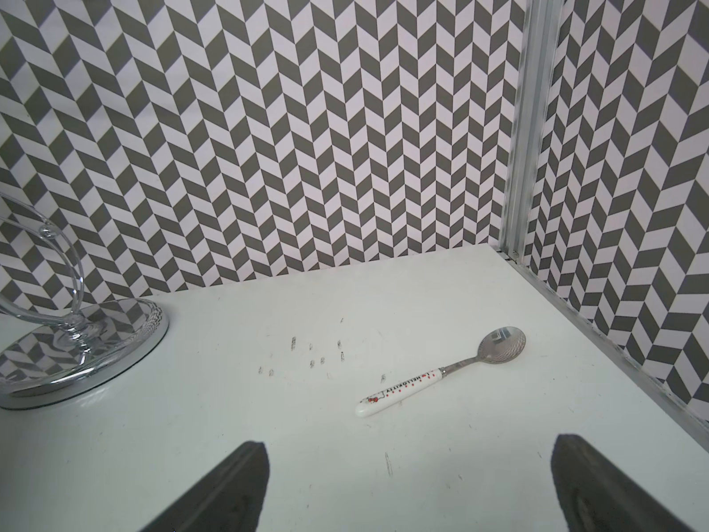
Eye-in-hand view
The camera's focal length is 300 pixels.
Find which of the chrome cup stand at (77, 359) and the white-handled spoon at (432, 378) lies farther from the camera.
the chrome cup stand
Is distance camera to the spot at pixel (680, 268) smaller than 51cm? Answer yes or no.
yes
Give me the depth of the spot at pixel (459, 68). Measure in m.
around 0.410m
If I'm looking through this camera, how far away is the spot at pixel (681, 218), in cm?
around 25.7cm
